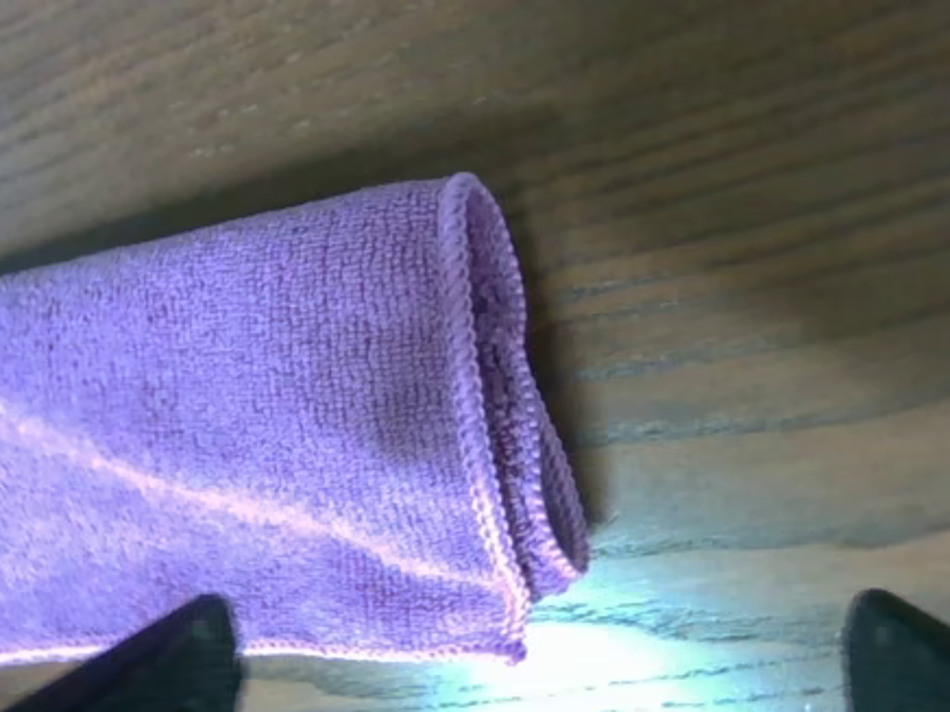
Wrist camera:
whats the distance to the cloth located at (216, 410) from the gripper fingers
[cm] Close to 8.5 cm.
